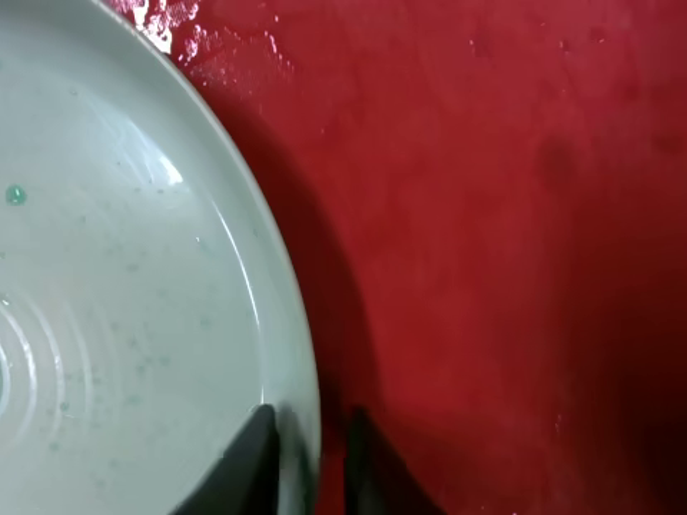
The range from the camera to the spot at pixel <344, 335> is 10.2 cm.
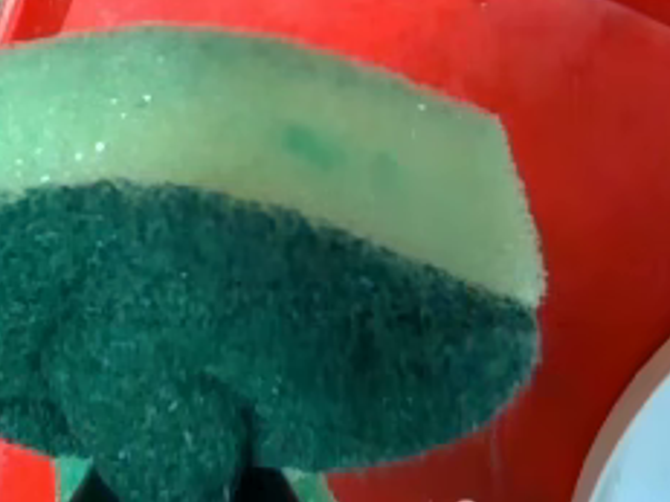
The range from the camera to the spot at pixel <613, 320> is 26.4 cm.
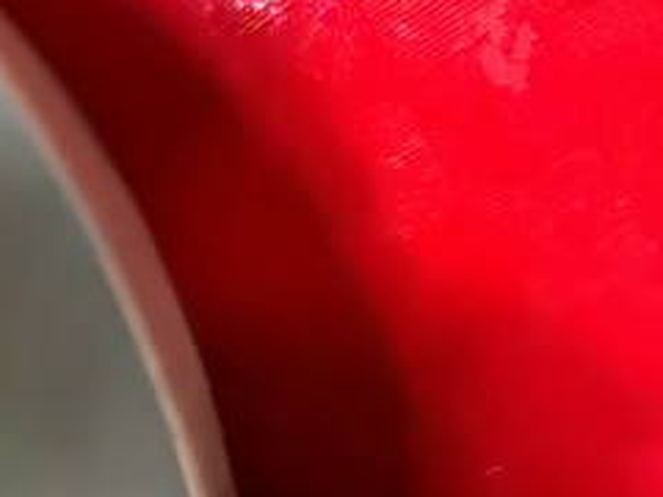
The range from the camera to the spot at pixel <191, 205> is 9.6 cm.
